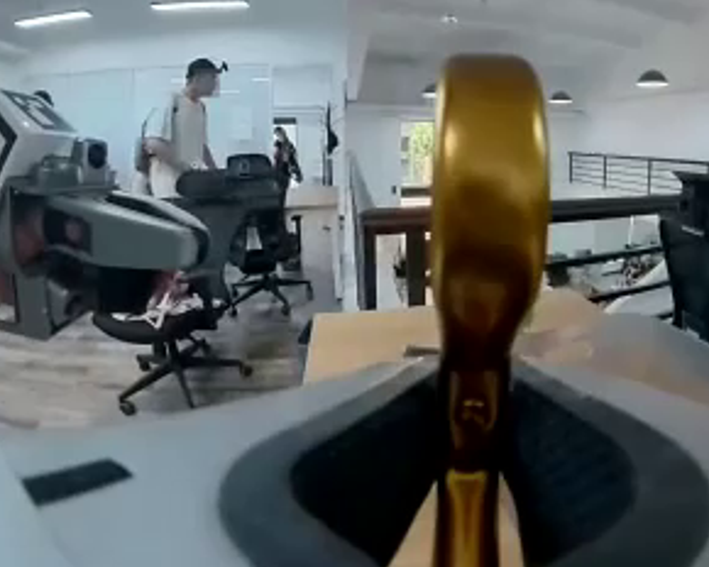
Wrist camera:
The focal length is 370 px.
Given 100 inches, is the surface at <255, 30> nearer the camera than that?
no
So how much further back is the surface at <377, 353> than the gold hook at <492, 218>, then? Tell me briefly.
Roughly 31.7 inches farther from the camera.
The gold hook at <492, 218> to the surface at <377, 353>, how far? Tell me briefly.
Close to 32.5 inches.
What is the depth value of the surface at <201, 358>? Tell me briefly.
Close to 82.0 inches.
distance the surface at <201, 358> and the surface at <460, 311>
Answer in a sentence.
It comes to 86.7 inches.
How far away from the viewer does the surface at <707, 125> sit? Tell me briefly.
Approximately 145.9 inches.
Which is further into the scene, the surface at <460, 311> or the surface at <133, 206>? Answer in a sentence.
I'd go with the surface at <133, 206>.
